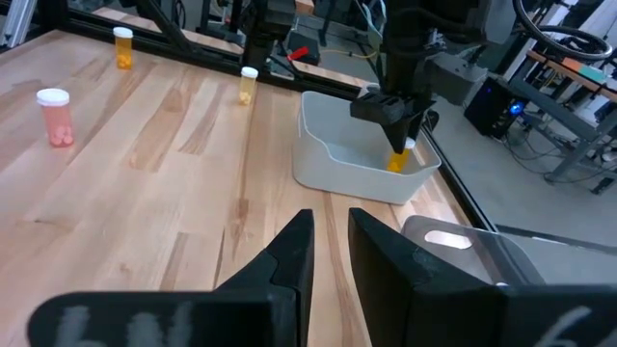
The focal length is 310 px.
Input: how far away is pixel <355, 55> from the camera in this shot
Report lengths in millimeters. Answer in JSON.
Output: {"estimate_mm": 3728}
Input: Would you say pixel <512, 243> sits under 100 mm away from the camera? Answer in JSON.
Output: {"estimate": false}
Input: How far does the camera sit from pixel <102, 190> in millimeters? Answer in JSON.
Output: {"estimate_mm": 323}
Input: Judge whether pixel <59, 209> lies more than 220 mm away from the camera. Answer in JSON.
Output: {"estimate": true}
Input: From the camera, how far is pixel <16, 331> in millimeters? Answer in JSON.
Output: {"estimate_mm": 213}
